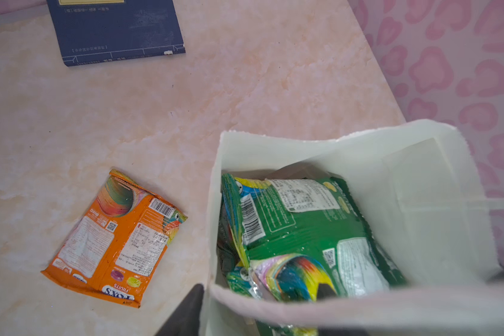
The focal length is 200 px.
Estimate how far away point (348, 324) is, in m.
0.070
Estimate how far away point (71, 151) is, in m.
0.308
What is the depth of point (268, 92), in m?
0.395
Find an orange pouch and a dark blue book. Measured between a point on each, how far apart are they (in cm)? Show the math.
Orange pouch: pixel (104, 263), depth ≈ 27.8 cm
Dark blue book: pixel (104, 30), depth ≈ 32.9 cm
Offset across the image ≈ 33.8 cm
Depth offset = 32.9 - 27.8 = 5.1 cm
Straight-line distance = √(offset across the image² + depth offset²) = √(33.8² + 5.1²) = 34.2 cm
